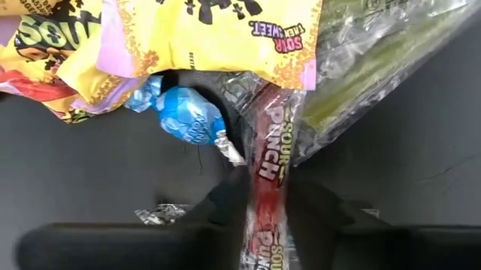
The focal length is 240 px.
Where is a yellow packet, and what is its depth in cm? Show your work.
Pixel: (201, 34)
Opposite edges: (123, 30), (315, 45)
Size in pixels = sqrt((315 - 123)^2 + (45 - 30)^2) = 193 px
Physical size ≈ 5.8 cm
Distance from the camera = focal length * physical size / size in pixels = 240 * 5.8 / 193 = 7.2 cm
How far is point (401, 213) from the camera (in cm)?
10.7
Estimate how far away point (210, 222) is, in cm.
6.0
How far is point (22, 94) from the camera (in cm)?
8.3
